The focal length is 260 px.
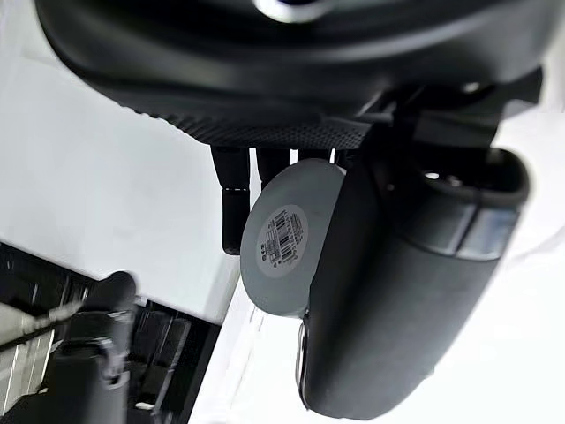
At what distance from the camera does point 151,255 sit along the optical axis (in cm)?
61.1

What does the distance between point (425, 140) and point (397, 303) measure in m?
0.028

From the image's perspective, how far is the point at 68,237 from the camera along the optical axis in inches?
24.62

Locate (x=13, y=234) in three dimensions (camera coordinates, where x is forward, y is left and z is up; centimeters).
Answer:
(63.7, 69.4, -2.2)

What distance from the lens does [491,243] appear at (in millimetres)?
39

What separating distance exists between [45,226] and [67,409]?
731mm

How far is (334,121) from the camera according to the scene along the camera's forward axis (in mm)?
55

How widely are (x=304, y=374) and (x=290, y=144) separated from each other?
0.076 meters

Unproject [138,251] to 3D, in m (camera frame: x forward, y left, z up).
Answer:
(0.613, 0.366, -0.060)

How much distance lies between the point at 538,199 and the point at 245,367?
74.2cm

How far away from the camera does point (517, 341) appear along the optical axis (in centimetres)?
57.5

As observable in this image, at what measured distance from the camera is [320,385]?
6.3 cm

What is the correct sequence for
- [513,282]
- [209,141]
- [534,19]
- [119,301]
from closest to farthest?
1. [534,19]
2. [209,141]
3. [119,301]
4. [513,282]

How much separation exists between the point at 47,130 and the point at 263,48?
33.03 inches

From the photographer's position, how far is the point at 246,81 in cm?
4.4

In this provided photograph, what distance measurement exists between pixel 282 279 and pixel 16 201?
865 millimetres

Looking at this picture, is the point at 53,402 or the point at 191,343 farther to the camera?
the point at 191,343

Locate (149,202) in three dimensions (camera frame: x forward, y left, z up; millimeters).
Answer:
(602, 334, 52)

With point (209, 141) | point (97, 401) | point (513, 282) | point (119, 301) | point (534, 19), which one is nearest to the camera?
point (534, 19)

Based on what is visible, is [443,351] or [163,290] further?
[163,290]

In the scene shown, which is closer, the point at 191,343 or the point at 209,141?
the point at 209,141

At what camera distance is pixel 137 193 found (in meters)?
0.604

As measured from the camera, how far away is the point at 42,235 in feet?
2.069
